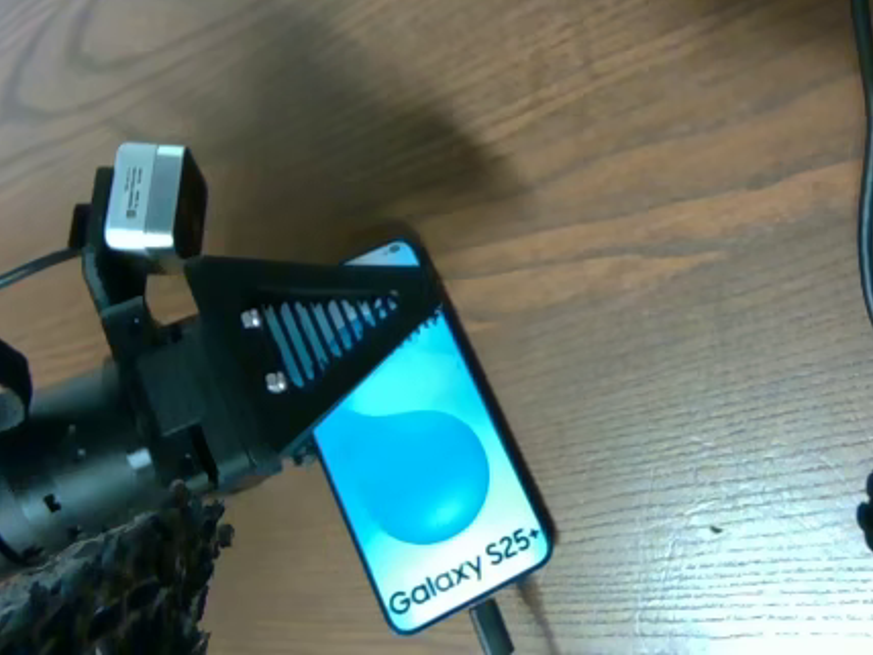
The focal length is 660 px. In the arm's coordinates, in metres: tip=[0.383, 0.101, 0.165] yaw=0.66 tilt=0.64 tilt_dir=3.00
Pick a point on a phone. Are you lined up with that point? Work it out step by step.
Phone: at (429, 482)
Where the gripper would land, going straight down: (727, 385)
Offset right in the picture ≈ -0.127 m
Offset up in the picture ≈ -0.051 m
Picture right, in the arm's axes = (cos(yaw), sin(yaw)) = (cos(0.66), sin(0.66)) = (0.790, 0.613)
Picture up, in the arm's axes = (-sin(yaw), cos(yaw)) = (-0.613, 0.790)
Move = offset right × picture right + offset up × picture up = -0.127 × (0.790, 0.613) + (-0.051) × (-0.613, 0.790) = (-0.069, -0.118) m
Goal = tip + move = (0.383, 0.101) + (-0.069, -0.118) = (0.314, -0.017) m
Length of the move = √((-0.069)² + (-0.118)²) = 0.137 m
Lined up (within 0.02 m)? 0.137 ≥ 0.02, so no
